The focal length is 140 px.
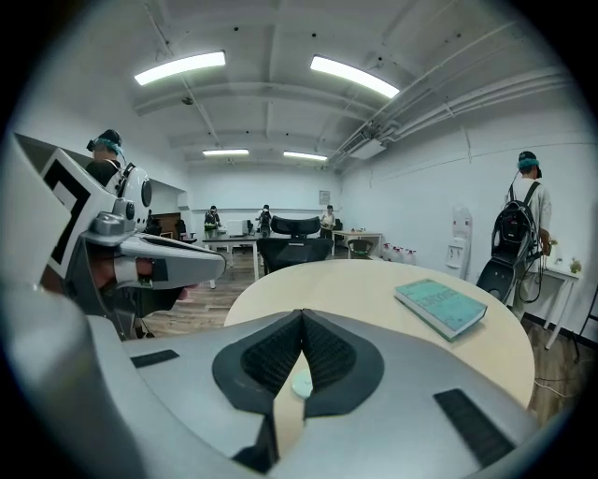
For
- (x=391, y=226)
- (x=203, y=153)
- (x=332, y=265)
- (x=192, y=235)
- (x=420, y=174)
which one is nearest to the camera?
(x=332, y=265)

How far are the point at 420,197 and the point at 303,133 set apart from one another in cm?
320.3

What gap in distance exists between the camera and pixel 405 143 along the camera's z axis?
2.315m

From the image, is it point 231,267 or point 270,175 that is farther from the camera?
point 270,175

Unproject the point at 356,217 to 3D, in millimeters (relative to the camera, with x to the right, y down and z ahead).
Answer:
(1733, -762, 4294)

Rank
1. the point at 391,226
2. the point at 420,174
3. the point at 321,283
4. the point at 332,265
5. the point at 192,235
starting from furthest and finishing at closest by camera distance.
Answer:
the point at 192,235, the point at 391,226, the point at 420,174, the point at 332,265, the point at 321,283

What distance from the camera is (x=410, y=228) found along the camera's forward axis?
243.8 centimetres

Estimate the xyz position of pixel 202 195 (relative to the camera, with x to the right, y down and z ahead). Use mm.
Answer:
(-3371, -1575, 4098)

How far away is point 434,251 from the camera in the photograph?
6.374 feet

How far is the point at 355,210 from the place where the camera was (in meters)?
4.326

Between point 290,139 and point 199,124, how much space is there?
2373mm

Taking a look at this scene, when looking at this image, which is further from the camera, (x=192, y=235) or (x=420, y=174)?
(x=192, y=235)

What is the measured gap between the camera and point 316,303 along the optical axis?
1.401 feet

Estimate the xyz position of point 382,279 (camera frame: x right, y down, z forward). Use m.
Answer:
(0.370, 0.173, 0.587)

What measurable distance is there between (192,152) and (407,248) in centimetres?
633.1

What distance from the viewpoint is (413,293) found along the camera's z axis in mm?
361

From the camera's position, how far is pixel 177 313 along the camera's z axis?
3.968 ft

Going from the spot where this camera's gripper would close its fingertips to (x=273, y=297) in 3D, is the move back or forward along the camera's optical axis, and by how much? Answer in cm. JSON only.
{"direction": "forward", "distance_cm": 35.2}

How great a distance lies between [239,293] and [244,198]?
354.3cm

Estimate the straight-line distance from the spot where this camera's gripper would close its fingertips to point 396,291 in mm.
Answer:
457

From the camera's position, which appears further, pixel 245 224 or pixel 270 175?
pixel 270 175

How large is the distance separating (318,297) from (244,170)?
16.537 feet

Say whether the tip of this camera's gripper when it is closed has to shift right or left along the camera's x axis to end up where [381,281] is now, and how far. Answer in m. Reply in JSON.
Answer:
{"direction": "right", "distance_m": 0.362}

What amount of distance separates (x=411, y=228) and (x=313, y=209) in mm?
3323

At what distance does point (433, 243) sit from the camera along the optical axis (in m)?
1.961

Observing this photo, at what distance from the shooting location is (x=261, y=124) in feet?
9.223

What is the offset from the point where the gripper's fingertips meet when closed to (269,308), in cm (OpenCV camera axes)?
(-9.0, 14.7, 29.1)
